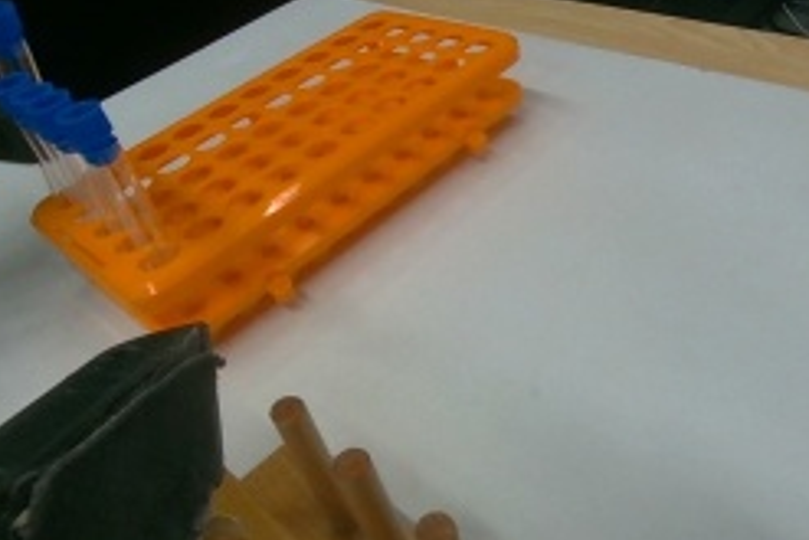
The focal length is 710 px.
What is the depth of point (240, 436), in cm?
28.2
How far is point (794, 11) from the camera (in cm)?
181.2
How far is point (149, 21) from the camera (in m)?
1.031
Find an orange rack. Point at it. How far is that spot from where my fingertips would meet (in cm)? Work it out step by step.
Where the fingertips would meet: pixel (539, 355), depth ~ 11.2 cm
Orange rack: pixel (293, 158), depth ~ 33.6 cm
Ahead = object depth - fingertip depth = 33.6 - 11.2 = 22.4 cm
Right of the fingertips ~ -9.8 cm
Down from the fingertips ~ -7.9 cm
Distance = sqrt(ahead**2 + right**2 + down**2) = sqrt(22.4**2 + (-9.8)**2 + (-7.9)**2) = 25.7 cm
